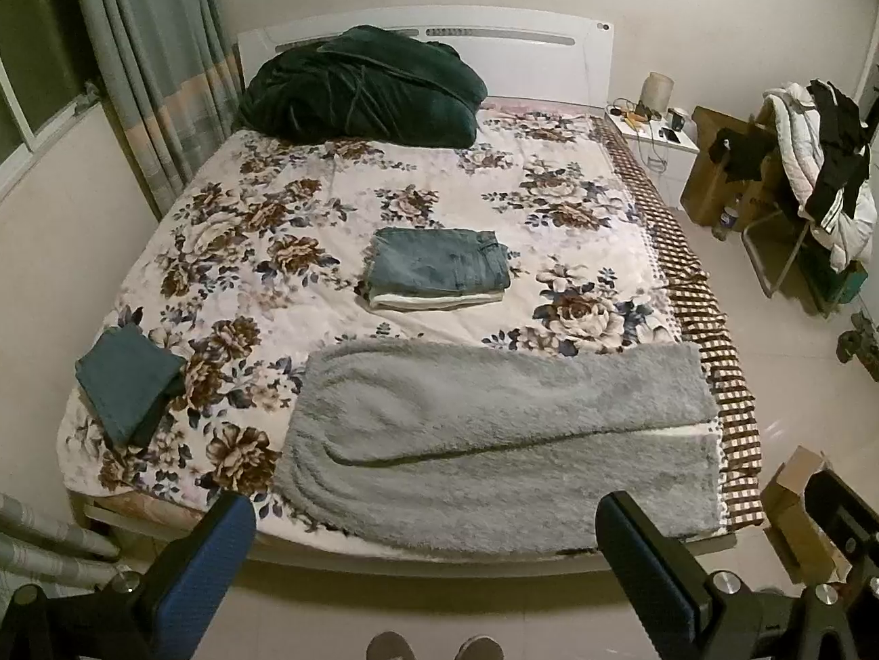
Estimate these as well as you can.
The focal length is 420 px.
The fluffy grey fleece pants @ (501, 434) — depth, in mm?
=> 593 millimeters
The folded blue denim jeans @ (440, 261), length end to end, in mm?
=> 247 millimeters
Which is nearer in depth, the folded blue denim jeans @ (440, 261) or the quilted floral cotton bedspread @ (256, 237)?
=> the folded blue denim jeans
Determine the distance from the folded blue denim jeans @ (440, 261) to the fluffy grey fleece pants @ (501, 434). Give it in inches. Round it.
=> 13 inches
